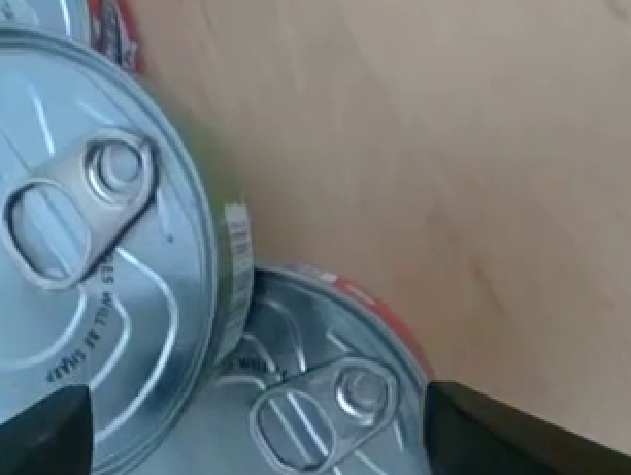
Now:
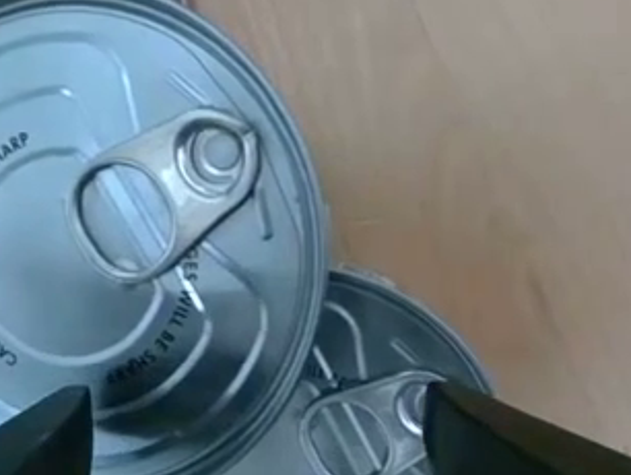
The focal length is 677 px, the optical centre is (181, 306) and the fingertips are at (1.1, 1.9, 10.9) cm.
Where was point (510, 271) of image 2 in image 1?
[454, 260]
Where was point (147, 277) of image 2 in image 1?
[71, 283]
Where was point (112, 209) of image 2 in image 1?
[38, 224]
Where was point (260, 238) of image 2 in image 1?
[164, 241]
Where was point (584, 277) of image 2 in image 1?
[527, 262]
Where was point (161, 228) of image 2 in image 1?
[79, 237]
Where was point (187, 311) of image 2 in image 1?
[108, 311]
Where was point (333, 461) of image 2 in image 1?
[282, 449]
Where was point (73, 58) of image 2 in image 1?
out of view
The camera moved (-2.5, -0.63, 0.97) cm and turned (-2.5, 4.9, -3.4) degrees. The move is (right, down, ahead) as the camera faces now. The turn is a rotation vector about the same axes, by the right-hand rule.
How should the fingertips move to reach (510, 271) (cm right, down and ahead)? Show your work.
Same point in image 1: (454, 260)
Lens distortion: small
Corrected for the turn = (454, 260) rotated by (2.5, -4.9, 3.4) degrees = (393, 246)
Shift in x = 393 - 510 = -117 px
Pixels from centre = 393 - 181 = 212 px
Depth = (focal length * move right - pixels from centre * move ahead) / shift = (677 * (-2.5) - 212 * 0.97) / (-117) = (-1692.5 - 205.64) / (-117) = -1898.14 / (-117) = 16.2 cm
Right of the camera = (x - centre x) * depth / focal length = (510 - 181) * 16.2 / 677 = 7.9 cm
Down from the camera = (y - centre y) * depth / focal length = (271 - 306) * 16.2 / 677 = -0.8 cm
Offset = (right, down, depth) - fingertips = (7.9, -0.8, 16.2) - (1.1, 1.9, 10.9) = (6.8, -2.7, 5.3) cm
Would the fingertips close on that exact spot? no
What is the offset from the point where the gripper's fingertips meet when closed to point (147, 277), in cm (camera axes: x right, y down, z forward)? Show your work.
Same point in image 1: (71, 283)
Lens distortion: small
Corrected for the turn = (71, 283) rotated by (2.5, -4.9, 3.4) degrees = (13, 244)
Shift in x = 13 - 147 = -134 px
Pixels from centre = 13 - 181 = -168 px
Depth = (focal length * move right - pixels from centre * move ahead) / shift = (677 * (-2.5) - (-168) * 0.97) / (-134) = (-1692.5 - (-162.96)) / (-134) = -1529.54 / (-134) = 11.4 cm
Right of the camera = (x - centre x) * depth / focal length = (147 - 181) * 11.4 / 677 = -0.6 cm
Down from the camera = (y - centre y) * depth / focal length = (277 - 306) * 11.4 / 677 = -0.5 cm
Offset = (right, down, depth) - fingertips = (-0.6, -0.5, 11.4) - (1.1, 1.9, 10.9) = (-1.7, -2.4, 0.5) cm
Would the fingertips close on that exact spot? no
